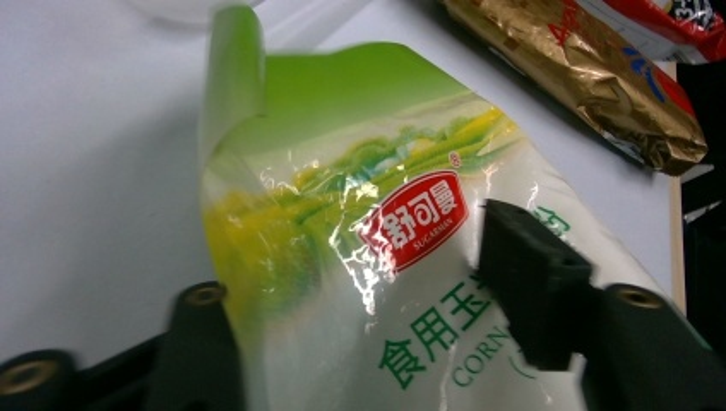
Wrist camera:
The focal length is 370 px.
Prompt: What is the direct line distance between the surface at x=680, y=264 and the surface at x=492, y=182? (Unit: meters) Tell me briefly.
Response: Approximately 0.148 m.

Prompt: For the log: distance between the surface at x=545, y=386 and the surface at x=624, y=45? (Unit: meters) Tell me briefly.
Response: approx 0.212 m

Prompt: Give me the depth of the surface at x=545, y=386. (Unit: meters) Tell me briefly.
Response: Estimated at 0.077 m.

Prompt: Compare the depth of the surface at x=391, y=160 and the surface at x=624, y=45. Which is farther? Tell me briefly.
Response: The surface at x=624, y=45 is further.

Prompt: Quick one: depth of the surface at x=96, y=57? (Unit: meters) Tell me briefly.
Response: Roughly 0.117 m from the viewpoint.

